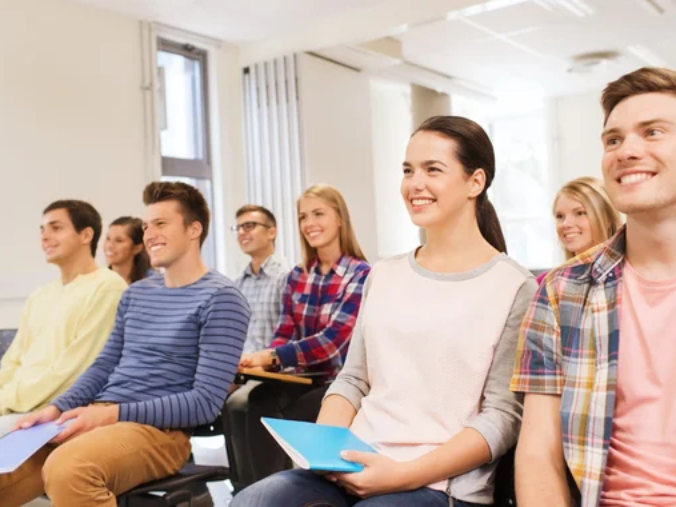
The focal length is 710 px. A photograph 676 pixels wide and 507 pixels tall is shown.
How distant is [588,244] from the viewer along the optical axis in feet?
8.06

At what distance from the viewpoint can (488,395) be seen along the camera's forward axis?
56.4 inches

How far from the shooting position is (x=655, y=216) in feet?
3.95

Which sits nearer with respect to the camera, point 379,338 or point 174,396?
point 379,338

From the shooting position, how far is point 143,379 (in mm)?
2218

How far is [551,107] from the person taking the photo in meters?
9.18

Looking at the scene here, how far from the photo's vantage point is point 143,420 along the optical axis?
6.78 feet

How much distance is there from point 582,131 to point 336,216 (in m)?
6.86

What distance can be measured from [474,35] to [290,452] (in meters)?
5.66

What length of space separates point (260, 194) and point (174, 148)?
85cm

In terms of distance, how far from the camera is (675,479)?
113 centimetres

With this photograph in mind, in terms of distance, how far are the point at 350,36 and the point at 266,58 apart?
870 millimetres

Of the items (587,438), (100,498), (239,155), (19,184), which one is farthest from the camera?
(239,155)

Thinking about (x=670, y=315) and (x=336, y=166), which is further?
(x=336, y=166)

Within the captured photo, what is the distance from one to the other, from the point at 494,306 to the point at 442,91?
271 inches

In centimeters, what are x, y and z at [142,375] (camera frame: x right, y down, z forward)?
(-61, 38, 222)

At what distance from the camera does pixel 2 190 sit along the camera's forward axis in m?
4.47

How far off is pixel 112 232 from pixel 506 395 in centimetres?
268

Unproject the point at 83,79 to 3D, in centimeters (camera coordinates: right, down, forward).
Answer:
(-178, -122, 497)

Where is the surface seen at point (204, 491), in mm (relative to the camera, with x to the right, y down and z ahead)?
(-470, 839, 2503)

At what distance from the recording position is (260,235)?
150 inches

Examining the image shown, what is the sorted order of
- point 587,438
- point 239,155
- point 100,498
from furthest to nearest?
point 239,155
point 100,498
point 587,438

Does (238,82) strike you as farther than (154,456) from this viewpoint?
Yes
